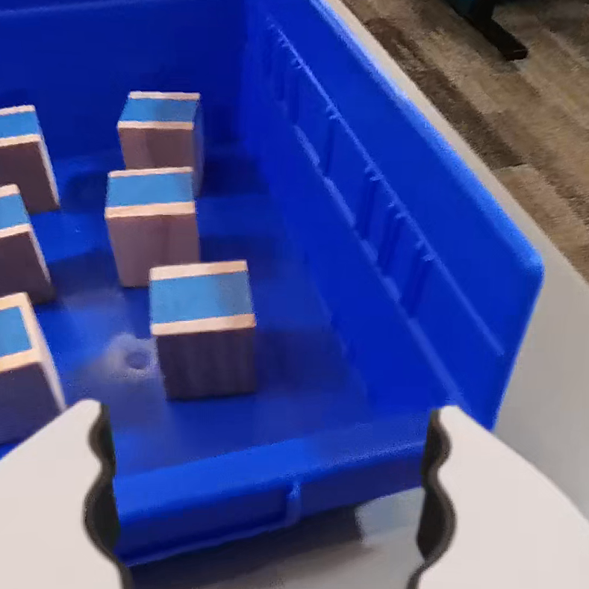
Question: Distance from the surface at <5, 498> to the surface at <179, 407>?
Answer: 6.2 inches

Question: Is the surface at <179, 407> in excess of 4 inches from the lens?
Answer: yes

Question: What is the distance between the camera and the surface at <5, 498>?
Answer: 3.5 inches

Question: Please report the distance between the lens and the surface at <321, 539>.
Answer: 8.1 inches

Question: Next: the surface at <302, 360> or the surface at <29, 508>, which is closer to the camera?
Answer: the surface at <29, 508>

